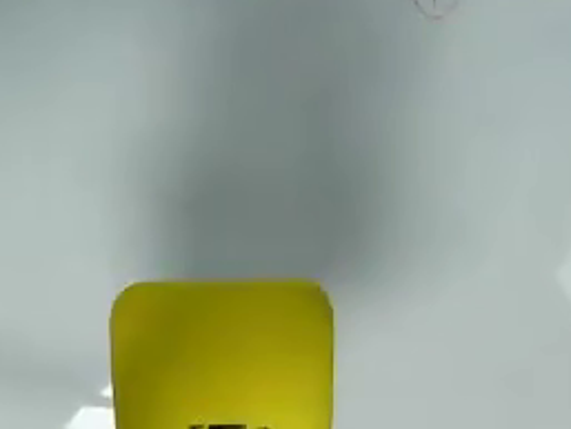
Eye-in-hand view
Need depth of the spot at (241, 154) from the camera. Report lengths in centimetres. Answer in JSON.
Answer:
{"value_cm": 20.1}
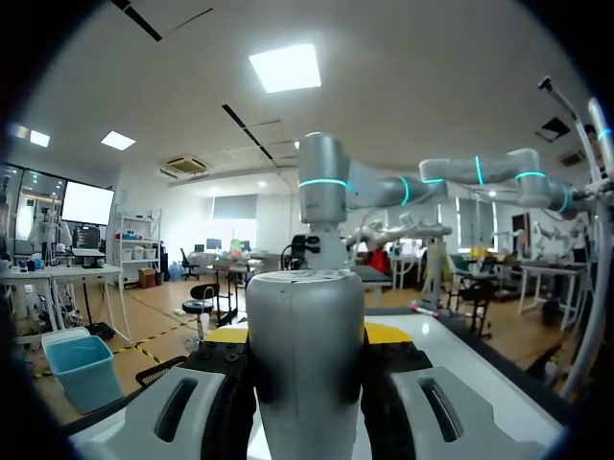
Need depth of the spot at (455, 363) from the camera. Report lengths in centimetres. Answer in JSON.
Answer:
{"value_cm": 27.6}
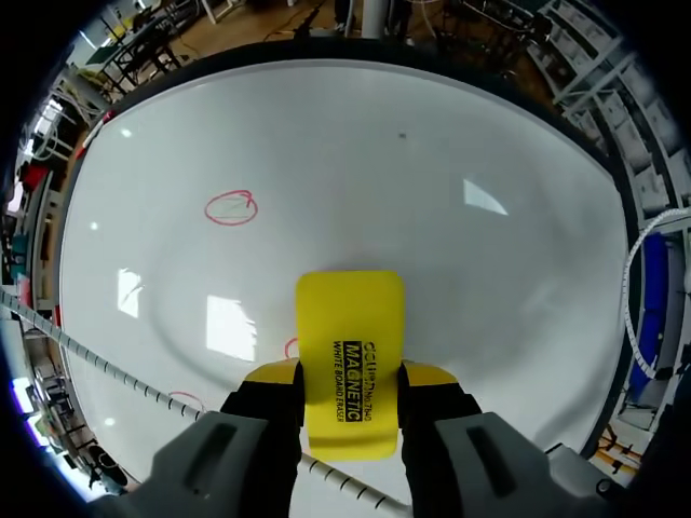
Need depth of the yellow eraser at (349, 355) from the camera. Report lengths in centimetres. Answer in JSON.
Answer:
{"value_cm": 8.9}
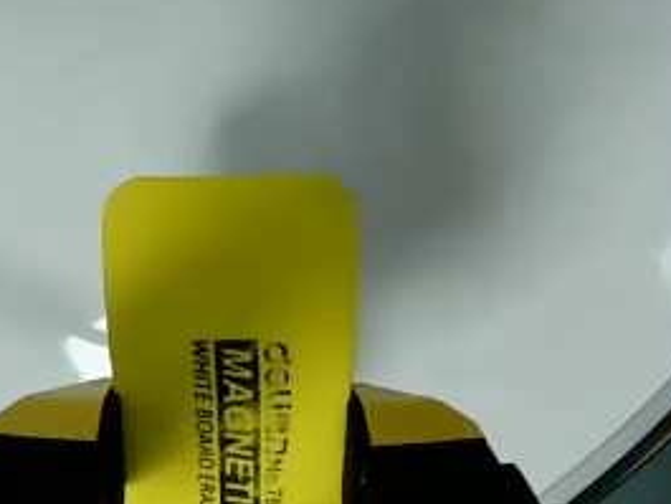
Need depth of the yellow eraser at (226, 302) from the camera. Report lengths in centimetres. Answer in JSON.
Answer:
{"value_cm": 9.5}
